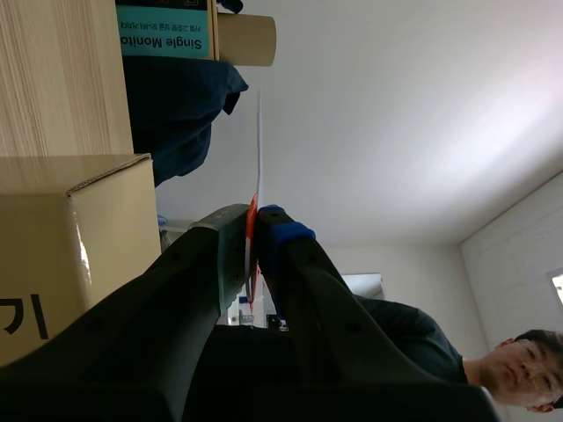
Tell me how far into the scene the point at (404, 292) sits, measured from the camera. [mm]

2425 millimeters

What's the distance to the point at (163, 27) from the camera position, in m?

0.484 meters

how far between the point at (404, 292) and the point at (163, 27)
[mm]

2344 millimeters

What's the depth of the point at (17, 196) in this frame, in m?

0.119 meters

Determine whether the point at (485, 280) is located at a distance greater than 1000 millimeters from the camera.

yes

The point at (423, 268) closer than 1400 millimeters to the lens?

no

